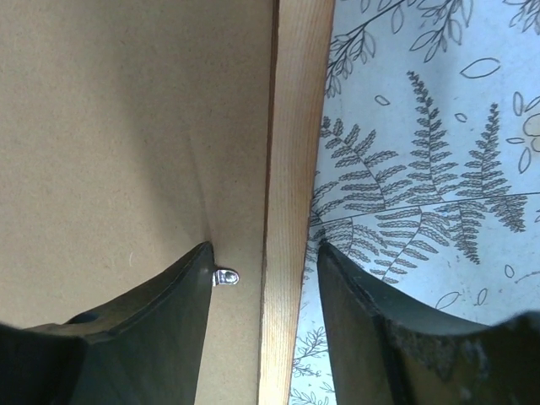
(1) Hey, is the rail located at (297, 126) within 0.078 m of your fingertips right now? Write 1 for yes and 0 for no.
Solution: 1
